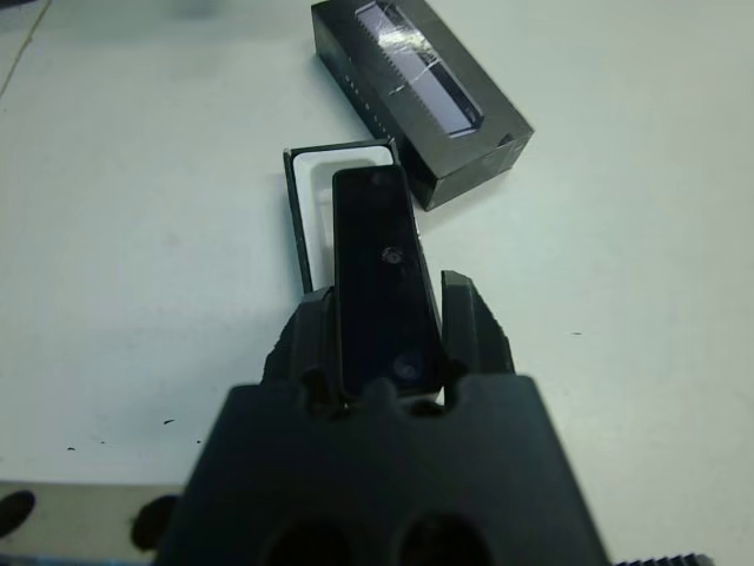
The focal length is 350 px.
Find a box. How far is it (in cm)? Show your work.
Pixel: (415, 85)
Opposite edges: (364, 120), (464, 50)
Span in the image = √((464 - 364)² + (120 - 50)²) = 122 px
True span ≈ 5.6 cm
Depth = focal length × true span / span in the image = 350 × 5.6 / 122 = 16.1 cm
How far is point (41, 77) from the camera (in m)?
0.174
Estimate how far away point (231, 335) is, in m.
0.145
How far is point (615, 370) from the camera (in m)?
0.154
